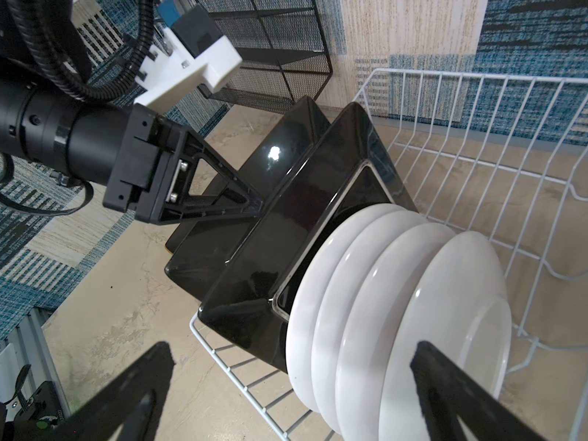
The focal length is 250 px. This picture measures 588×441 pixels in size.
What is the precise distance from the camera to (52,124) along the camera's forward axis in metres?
0.150

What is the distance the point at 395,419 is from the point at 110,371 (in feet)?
1.602

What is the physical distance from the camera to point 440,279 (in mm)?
164

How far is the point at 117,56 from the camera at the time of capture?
1.828 ft

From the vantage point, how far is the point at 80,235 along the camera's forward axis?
61.4 centimetres

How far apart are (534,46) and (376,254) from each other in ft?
1.215

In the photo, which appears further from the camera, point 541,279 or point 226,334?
point 541,279

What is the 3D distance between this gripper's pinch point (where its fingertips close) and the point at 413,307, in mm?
98

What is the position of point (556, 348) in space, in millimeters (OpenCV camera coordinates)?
(268, 123, 255)

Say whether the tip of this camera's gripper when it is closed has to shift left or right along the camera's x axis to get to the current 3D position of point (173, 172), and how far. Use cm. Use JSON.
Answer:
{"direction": "left", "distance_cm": 7.7}

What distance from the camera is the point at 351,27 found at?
1.429 feet

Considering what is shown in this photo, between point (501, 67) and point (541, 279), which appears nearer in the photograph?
point (541, 279)

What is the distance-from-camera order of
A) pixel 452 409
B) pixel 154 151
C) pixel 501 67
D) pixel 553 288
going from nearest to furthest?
1. pixel 452 409
2. pixel 154 151
3. pixel 553 288
4. pixel 501 67

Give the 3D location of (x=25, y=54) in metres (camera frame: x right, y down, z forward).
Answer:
(-0.151, -0.088, 0.138)

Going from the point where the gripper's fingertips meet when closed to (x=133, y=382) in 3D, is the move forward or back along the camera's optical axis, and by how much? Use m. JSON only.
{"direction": "back", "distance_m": 0.021}

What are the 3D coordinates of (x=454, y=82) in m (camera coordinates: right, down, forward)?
(0.264, -0.212, 0.405)

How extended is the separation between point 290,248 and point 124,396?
135mm

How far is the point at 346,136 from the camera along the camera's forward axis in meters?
0.212

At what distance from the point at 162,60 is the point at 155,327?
1.382 ft

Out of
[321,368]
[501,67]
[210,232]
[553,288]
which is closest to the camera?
[321,368]

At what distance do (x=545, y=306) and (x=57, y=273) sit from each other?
918 mm

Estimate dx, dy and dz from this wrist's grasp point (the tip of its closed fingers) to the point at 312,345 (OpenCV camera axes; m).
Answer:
(0.015, 0.036, 0.087)

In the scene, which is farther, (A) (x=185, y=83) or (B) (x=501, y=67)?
(B) (x=501, y=67)

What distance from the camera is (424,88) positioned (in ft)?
1.441

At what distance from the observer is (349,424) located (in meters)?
0.170

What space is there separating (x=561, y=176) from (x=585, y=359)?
220mm

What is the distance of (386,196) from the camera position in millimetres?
236
